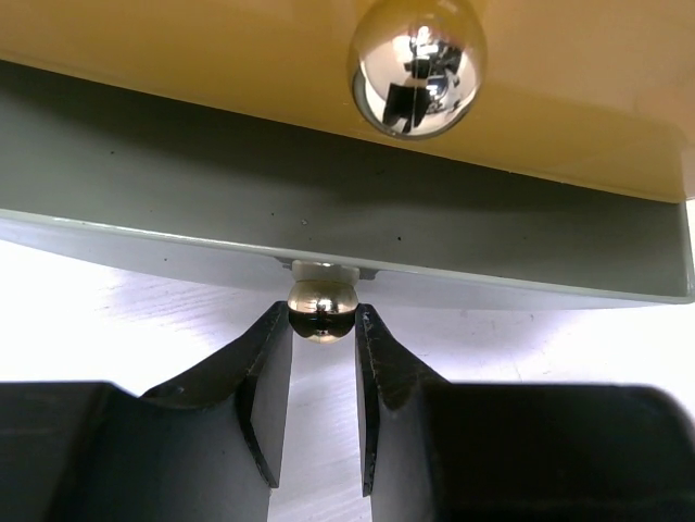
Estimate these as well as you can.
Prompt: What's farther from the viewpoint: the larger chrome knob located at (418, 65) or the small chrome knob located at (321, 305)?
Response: As for the larger chrome knob located at (418, 65) and the small chrome knob located at (321, 305), the farther away is the small chrome knob.

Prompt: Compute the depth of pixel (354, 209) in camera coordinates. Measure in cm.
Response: Along the camera's viewing axis, pixel (354, 209) is 12.3 centimetres out.

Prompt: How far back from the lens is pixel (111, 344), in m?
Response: The camera sees pixel (111, 344) at a depth of 0.188 metres.

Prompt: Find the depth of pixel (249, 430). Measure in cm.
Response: The z-distance from the camera to pixel (249, 430) is 7.8 centimetres.

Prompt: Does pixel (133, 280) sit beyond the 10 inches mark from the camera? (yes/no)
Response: no

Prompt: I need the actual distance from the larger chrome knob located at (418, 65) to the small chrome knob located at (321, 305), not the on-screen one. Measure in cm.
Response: The actual distance between the larger chrome knob located at (418, 65) and the small chrome knob located at (321, 305) is close to 7.7 centimetres.

